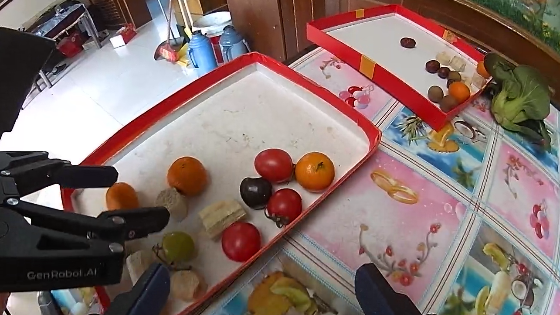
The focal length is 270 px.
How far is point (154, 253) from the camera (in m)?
0.215
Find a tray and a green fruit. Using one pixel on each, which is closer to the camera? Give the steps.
Tray: pixel (252, 104), depth: about 30.5 cm
Green fruit: pixel (177, 244), depth: about 20.9 cm
Comparison: 20.9 < 30.5
Answer: green fruit
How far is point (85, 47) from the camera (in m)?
2.731
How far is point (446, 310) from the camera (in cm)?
16.9
